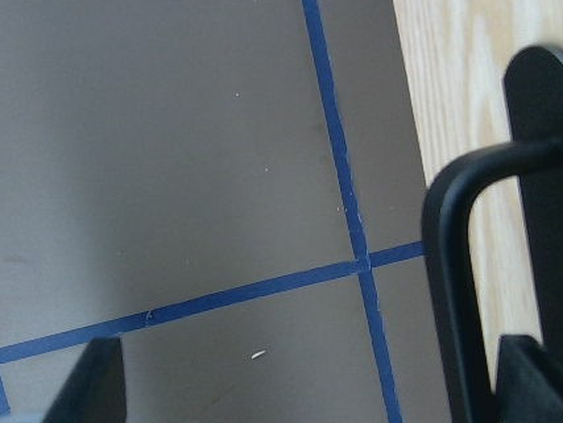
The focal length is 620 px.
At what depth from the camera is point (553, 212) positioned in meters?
0.19

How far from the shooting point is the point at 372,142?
388mm

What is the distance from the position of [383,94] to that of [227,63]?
9.8 cm

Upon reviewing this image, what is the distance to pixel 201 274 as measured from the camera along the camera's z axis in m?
0.38

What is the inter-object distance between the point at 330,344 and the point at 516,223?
0.21 m

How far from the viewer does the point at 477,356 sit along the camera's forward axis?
5.59 inches

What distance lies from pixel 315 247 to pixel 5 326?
0.19 m

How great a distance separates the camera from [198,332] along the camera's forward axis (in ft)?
1.26

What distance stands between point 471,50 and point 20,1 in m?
0.26

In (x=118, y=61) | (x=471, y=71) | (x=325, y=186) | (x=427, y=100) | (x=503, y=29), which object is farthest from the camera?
(x=325, y=186)

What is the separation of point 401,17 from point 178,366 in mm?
244

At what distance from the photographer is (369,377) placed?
40.4 centimetres

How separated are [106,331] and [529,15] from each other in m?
0.29

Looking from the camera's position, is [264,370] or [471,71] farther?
[264,370]

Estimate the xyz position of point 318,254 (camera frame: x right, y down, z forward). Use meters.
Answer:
(0.023, 0.027, 0.391)

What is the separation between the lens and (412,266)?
400 millimetres

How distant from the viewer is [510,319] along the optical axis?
0.22 m

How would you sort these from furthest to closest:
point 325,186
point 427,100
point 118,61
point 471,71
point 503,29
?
point 325,186, point 118,61, point 427,100, point 471,71, point 503,29

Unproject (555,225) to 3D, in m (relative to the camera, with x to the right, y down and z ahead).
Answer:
(0.082, 0.004, 0.186)

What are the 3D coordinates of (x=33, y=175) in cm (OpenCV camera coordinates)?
(-14.7, -2.1, 36.1)

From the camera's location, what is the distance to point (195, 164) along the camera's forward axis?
1.227 ft

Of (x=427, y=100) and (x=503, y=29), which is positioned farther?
(x=427, y=100)
